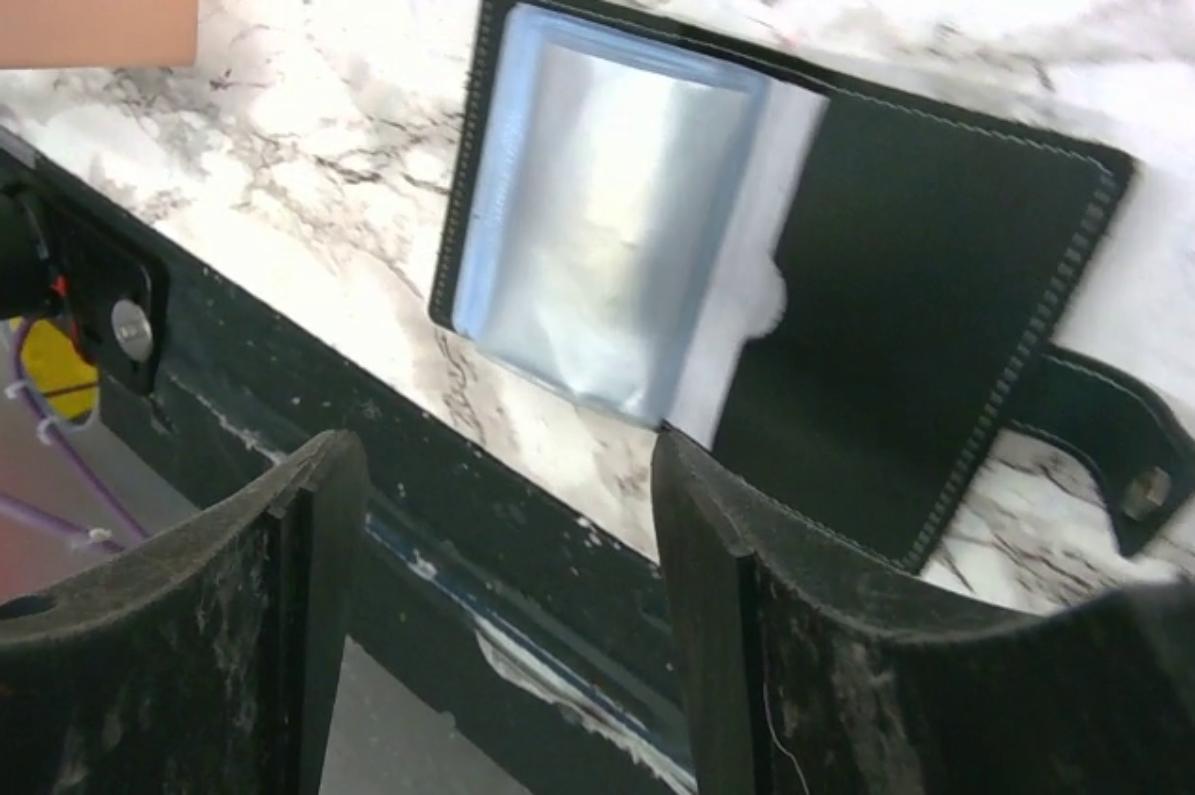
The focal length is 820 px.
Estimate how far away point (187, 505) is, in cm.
39.4
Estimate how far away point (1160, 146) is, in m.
0.15
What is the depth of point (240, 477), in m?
0.36
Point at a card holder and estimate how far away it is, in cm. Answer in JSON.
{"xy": [766, 247], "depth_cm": 19.2}
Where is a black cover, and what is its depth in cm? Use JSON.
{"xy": [954, 202], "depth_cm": 16.6}
